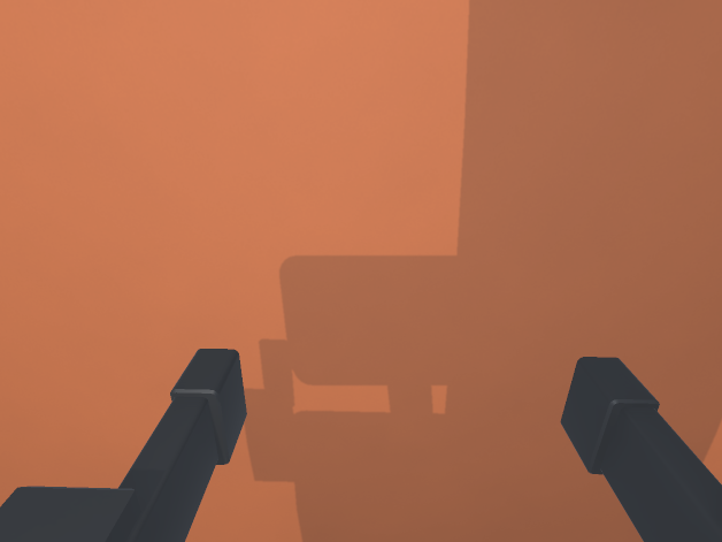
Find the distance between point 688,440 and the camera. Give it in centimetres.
16.5 centimetres.
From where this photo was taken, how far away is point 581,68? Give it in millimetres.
109 millimetres.
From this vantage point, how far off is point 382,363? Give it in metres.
0.151 metres.
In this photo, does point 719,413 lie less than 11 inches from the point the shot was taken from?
Yes.
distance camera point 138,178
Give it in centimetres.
12.3 centimetres.
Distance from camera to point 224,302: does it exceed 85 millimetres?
Yes.
